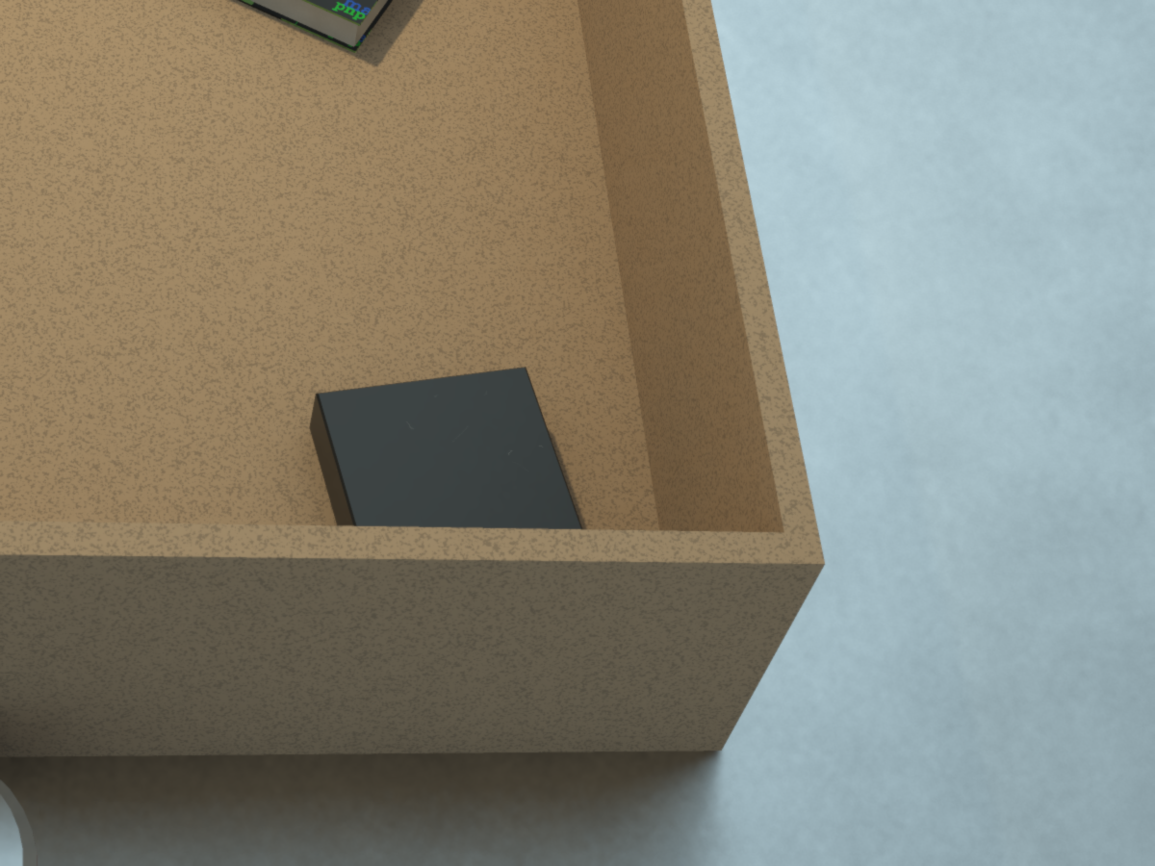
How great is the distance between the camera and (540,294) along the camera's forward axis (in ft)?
2.737

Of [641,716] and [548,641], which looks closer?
[548,641]

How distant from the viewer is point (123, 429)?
2.499 feet

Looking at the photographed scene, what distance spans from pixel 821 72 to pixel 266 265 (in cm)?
26.8

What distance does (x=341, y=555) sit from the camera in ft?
2.010

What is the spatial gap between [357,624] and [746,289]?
165mm

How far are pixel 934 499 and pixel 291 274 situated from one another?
0.253 m

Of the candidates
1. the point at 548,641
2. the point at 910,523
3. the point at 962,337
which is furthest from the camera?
the point at 962,337

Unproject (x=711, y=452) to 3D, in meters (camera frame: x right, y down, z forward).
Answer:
(0.044, 0.006, 0.722)

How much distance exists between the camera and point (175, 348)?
2.578 ft

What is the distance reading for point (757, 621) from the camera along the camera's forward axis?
2.193ft

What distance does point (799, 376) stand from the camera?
841 mm

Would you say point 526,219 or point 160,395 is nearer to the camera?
point 160,395

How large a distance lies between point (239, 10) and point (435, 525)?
0.266m

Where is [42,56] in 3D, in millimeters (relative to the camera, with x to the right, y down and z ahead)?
(-207, -146, 853)

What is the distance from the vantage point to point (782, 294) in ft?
2.831

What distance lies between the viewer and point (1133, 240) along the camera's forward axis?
92.0 cm

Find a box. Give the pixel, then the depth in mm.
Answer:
(442, 454), 755 mm
